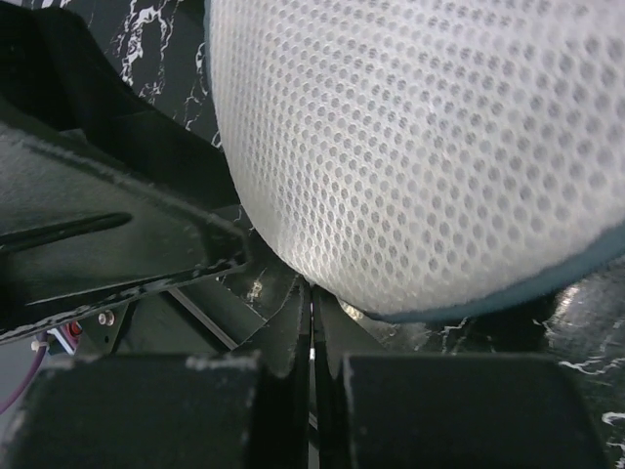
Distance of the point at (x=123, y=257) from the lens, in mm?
about 105 millimetres
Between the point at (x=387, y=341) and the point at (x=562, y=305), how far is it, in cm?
about 8.7 centimetres
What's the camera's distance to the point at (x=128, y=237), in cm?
about 10.3 centimetres
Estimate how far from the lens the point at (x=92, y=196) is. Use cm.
about 9.8 centimetres
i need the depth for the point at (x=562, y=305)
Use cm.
about 17.1 centimetres
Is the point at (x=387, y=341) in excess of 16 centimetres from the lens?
yes
